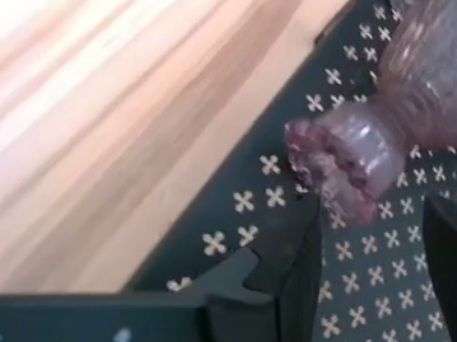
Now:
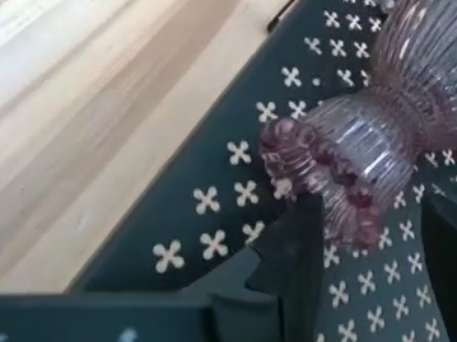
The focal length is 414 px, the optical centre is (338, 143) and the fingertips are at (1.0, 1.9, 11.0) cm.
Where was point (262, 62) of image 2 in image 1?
[311, 66]
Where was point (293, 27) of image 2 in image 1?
[333, 39]
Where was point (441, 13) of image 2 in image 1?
[434, 33]
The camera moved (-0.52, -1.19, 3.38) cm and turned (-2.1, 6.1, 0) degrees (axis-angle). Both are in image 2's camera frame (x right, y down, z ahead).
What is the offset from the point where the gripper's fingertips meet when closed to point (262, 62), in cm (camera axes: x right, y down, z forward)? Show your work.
Match in image 1: (311, 66)
Lens distortion: small
With the camera's turn undone = (311, 66) rotated by (2.1, -6.1, 0) degrees = (266, 49)
Parallax in y = 49 - 62 = -13 px
Pixels from centre = 49 - 143 = -94 px
Depth = (focal length * move down - pixels from centre * move ahead) / parallax = (414 * (-1.19) - (-94) * 3.38) / (-13) = (-492.66 - (-317.72)) / (-13) = -174.94 / (-13) = 13.5 cm
Right of the camera = (x - centre x) * depth / focal length = (262 - 338) * 13.5 / 414 = -2.5 cm
Down from the camera = (y - centre y) * depth / focal length = (62 - 143) * 13.5 / 414 = -2.6 cm
Offset = (right, down, depth) - fingertips = (-2.5, -2.6, 13.5) - (1.0, 1.9, 11.0) = (-3.5, -4.5, 2.5) cm
Between the fingers? no
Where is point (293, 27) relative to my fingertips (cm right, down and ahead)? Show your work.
Match in image 1: (333, 39)
Lens distortion: small
With the camera's turn undone = (333, 39) rotated by (2.1, -6.1, 0) degrees = (288, 22)
Parallax in x = 288 - 293 = -5 px, too small to triangulate
Depth by eye ≈ 13.8 cm
Right of the camera = (x - centre x) * depth / focal length = (293 - 338) * 13.8 / 414 = -1.5 cm
Down from the camera = (y - centre y) * depth / focal length = (27 - 143) * 13.8 / 414 = -3.9 cm
Offset = (right, down, depth) - fingertips = (-1.5, -3.9, 13.8) - (1.0, 1.9, 11.0) = (-2.5, -5.8, 2.8) cm
Between the fingers? no
